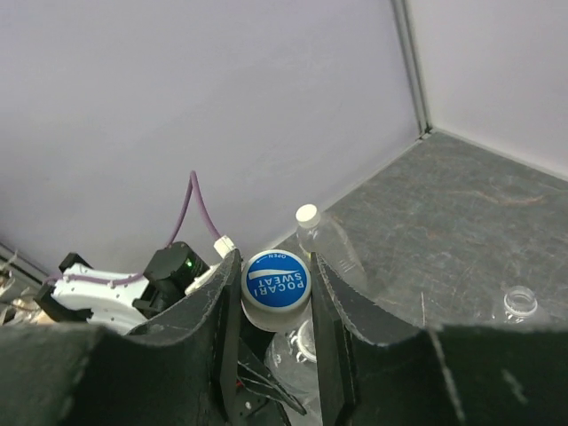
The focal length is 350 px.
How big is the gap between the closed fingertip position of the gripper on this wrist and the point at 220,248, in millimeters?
226

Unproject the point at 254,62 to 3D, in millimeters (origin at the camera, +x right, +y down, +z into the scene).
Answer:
(-61, -325, 743)

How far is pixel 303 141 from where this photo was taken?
34.95 inches

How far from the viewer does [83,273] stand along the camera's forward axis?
1.843ft

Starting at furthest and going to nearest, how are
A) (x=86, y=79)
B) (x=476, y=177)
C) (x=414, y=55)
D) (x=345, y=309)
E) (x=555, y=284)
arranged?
1. (x=414, y=55)
2. (x=476, y=177)
3. (x=86, y=79)
4. (x=555, y=284)
5. (x=345, y=309)

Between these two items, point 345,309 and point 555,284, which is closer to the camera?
point 345,309

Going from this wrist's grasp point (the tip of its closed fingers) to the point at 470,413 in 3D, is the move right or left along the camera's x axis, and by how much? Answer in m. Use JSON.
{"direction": "right", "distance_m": 0.018}

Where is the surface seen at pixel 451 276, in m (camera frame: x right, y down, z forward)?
(0.320, 0.119, 0.653)

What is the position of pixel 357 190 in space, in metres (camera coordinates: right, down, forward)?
(0.200, -0.062, 0.931)

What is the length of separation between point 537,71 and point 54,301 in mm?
932

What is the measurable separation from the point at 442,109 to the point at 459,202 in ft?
0.986

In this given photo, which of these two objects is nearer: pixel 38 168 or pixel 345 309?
pixel 345 309

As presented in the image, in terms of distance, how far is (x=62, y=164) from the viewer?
0.685 m

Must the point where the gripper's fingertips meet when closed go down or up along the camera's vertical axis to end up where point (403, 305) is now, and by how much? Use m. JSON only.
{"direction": "down", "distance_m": 0.154}

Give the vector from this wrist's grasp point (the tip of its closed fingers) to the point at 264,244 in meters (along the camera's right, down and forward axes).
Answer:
(-0.051, 0.068, 0.847)

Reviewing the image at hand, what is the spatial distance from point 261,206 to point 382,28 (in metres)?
0.527

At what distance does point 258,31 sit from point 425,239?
55.9cm

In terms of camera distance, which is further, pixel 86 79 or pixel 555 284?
pixel 86 79

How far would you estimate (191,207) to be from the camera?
841 mm

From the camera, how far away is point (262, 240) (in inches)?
38.81

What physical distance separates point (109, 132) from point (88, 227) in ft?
0.737

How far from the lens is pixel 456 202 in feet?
2.505

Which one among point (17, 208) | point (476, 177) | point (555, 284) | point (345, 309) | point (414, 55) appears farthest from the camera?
point (414, 55)

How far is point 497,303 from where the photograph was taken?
58.6 centimetres

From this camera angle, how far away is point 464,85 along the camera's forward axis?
801mm

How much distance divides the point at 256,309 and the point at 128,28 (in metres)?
0.674

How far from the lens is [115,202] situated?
2.513ft
